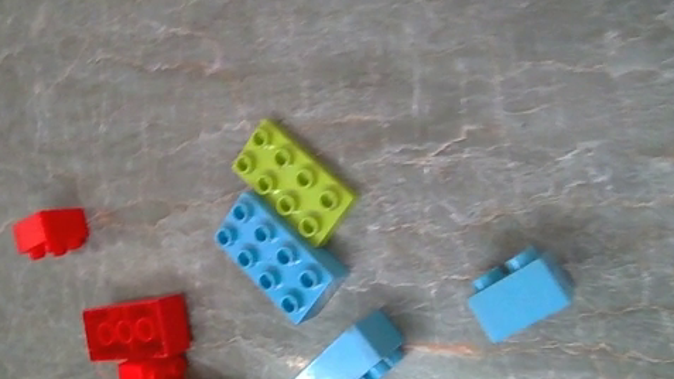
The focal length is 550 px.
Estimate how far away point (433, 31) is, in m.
0.244
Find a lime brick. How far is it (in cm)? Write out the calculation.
Location: (276, 167)
Endpoints: (272, 206), (313, 159)
Size in pixels = sqrt((313 - 272)^2 + (206 - 159)^2) = 62 px
Real size: about 3.2 cm
Distance from the camera = focal length * real size / size in pixels = 550 * 3.2 / 62 = 28.4 cm
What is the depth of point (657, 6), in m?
0.203
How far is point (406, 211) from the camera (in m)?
0.253
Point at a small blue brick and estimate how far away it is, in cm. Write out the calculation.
Location: (297, 275)
Endpoints: (226, 217), (326, 300)
Size in pixels = sqrt((326 - 226)^2 + (300 - 217)^2) = 130 px
Real size: about 6.5 cm
Distance from the camera = focal length * real size / size in pixels = 550 * 6.5 / 130 = 27.5 cm
